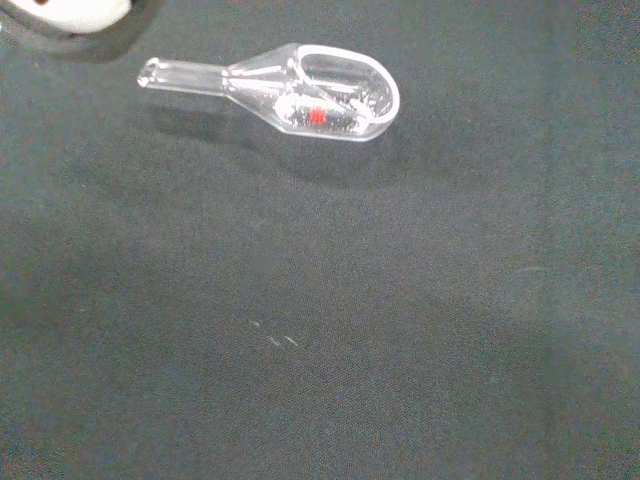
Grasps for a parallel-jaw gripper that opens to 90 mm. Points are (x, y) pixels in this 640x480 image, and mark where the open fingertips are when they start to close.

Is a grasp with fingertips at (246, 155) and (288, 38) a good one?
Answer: Yes

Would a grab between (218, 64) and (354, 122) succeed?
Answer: No

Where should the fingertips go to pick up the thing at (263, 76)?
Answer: [[267, 152], [303, 39]]

